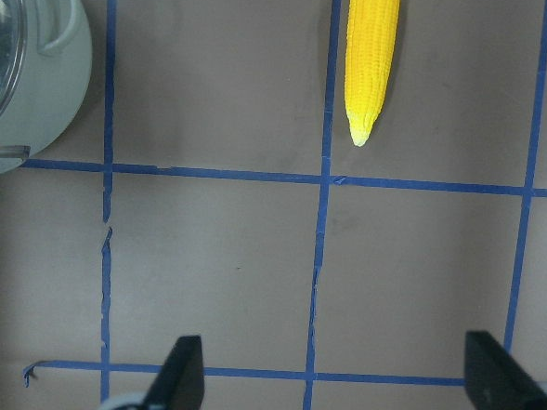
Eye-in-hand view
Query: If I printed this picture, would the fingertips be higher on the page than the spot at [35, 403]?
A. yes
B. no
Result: A.
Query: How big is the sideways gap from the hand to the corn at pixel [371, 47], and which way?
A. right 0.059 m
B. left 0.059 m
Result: A.
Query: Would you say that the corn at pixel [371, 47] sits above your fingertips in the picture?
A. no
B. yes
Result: B.
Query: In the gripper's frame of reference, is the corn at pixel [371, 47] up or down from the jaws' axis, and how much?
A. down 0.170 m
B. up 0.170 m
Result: B.
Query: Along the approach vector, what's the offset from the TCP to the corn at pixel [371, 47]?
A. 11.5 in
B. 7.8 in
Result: A.
